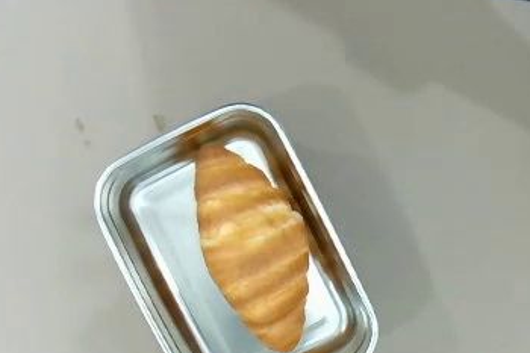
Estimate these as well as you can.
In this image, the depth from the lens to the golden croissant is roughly 33.9 centimetres.
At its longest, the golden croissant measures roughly 11.0 centimetres.
